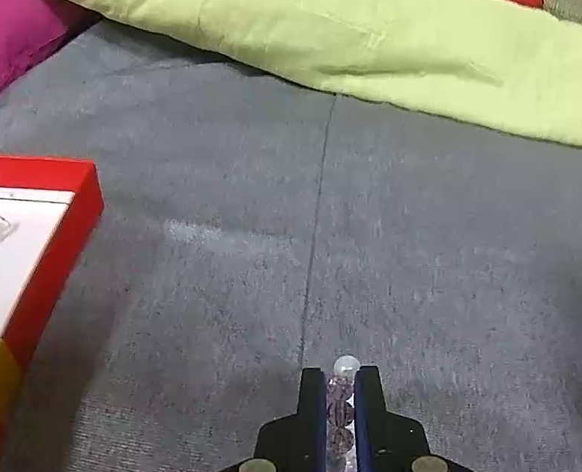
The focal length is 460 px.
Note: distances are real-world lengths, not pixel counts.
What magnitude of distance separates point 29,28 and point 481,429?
0.51 meters

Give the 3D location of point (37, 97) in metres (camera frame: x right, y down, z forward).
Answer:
(-0.230, -0.127, 0.358)

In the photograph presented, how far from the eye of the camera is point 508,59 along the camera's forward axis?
405mm

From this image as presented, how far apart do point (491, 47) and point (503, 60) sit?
0.061 feet

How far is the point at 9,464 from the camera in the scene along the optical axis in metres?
0.14

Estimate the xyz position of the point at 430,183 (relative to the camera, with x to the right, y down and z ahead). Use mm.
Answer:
(96, -37, 306)

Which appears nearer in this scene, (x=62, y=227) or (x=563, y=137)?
(x=62, y=227)

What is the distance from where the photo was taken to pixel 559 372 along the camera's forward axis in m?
0.19

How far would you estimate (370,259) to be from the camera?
24.4 centimetres

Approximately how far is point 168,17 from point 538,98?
14.35 inches

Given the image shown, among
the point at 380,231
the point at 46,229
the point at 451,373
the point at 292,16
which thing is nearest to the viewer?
the point at 451,373

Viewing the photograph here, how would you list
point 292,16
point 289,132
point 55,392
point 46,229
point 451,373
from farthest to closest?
point 292,16 → point 289,132 → point 46,229 → point 451,373 → point 55,392

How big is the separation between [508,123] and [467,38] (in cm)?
9.3

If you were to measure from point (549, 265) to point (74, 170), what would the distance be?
0.925 feet

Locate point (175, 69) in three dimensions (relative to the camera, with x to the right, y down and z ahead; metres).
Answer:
(-0.110, -0.157, 0.406)

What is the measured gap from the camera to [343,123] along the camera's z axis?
1.186 feet

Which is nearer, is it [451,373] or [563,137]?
[451,373]

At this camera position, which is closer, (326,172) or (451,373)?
(451,373)

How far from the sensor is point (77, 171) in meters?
0.23

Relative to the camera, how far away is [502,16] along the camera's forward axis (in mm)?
420

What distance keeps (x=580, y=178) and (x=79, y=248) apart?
0.39 metres

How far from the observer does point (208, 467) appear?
0.491 feet

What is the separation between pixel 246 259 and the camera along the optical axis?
0.774 ft
